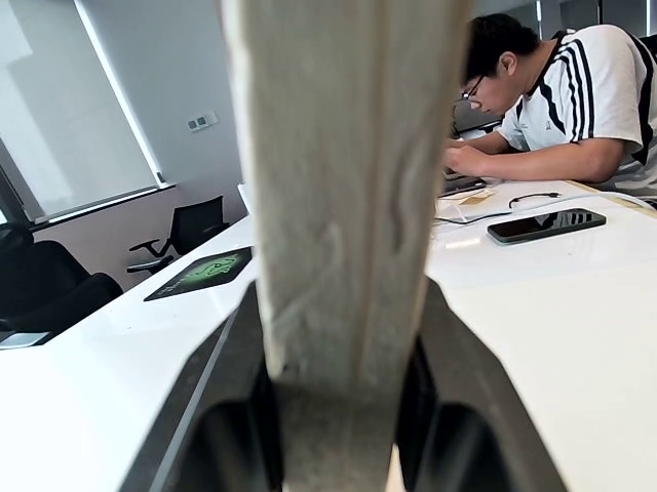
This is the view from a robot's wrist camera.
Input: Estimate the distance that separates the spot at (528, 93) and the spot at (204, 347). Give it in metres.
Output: around 1.087 m
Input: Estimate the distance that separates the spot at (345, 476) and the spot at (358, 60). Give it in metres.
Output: around 0.078 m
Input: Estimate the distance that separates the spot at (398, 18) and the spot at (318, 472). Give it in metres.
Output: around 0.082 m
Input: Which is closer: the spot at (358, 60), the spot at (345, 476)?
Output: the spot at (358, 60)
